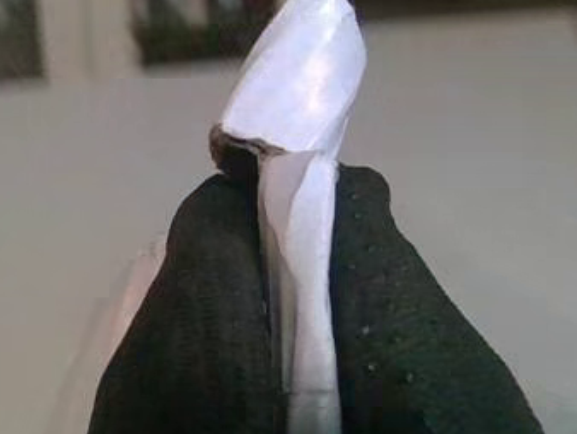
What depth would a depth sensor at the camera report for the crumpled white plastic scrap seen at <301, 74>?
approx. 8.3 centimetres
Give the 3D distance separating the crumpled white plastic scrap seen at <301, 74> and pixel <311, 11>.
approx. 1.1 centimetres
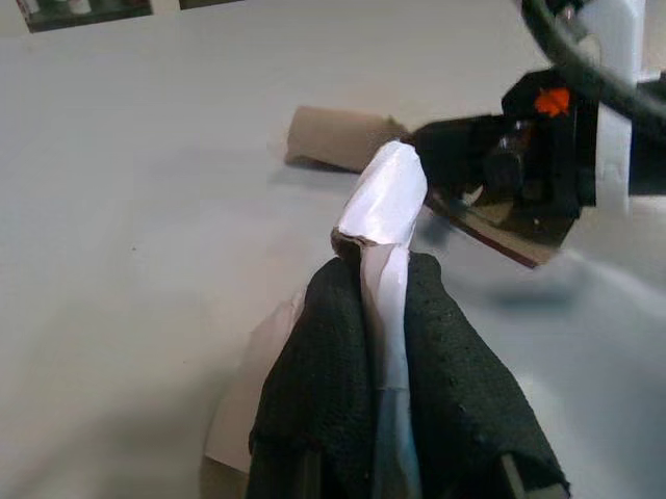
What depth would a depth sensor at the camera report for pixel <393, 330>?
approx. 6.7 centimetres
Give the 3D distance separating the white paper scrap seen at <385, 204> and pixel <380, 307>.
approx. 2.3 centimetres
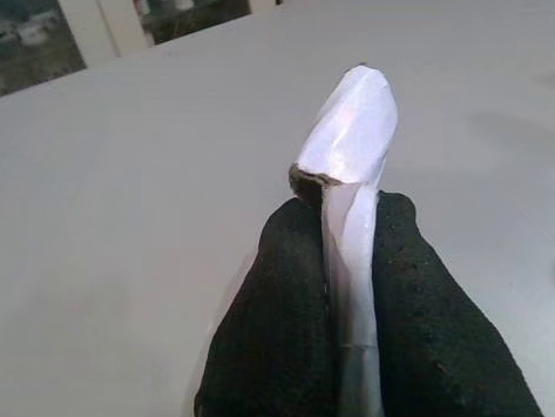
What depth would a depth sensor at the camera report for pixel <176, 12>?
approx. 92.9 centimetres
Give the 3D distance separating pixel <176, 12> and the narrow white wrapper strip seen at <349, 160>.
approx. 95.4 centimetres
